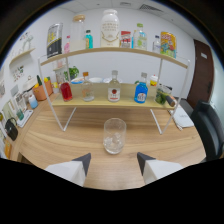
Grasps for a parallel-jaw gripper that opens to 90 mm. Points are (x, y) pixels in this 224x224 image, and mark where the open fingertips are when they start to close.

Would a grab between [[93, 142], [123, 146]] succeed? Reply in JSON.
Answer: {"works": false, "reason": "slips"}

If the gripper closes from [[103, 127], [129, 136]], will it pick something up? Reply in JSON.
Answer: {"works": true}

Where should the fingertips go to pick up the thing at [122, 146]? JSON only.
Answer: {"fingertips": [[101, 131], [128, 132]]}

